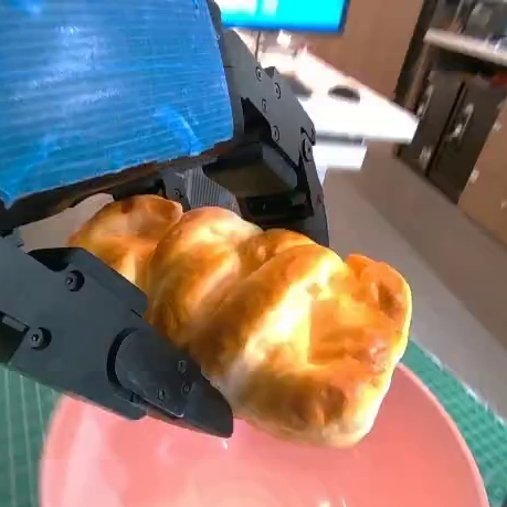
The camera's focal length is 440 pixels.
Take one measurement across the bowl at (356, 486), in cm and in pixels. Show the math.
Real size ≈ 19.0 cm
Opposite edges: (44, 447), (467, 447)
Size in the image = 467 - 44 = 423 px
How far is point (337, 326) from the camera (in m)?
0.108
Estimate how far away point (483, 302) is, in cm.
178.8
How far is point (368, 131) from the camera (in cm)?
102.4
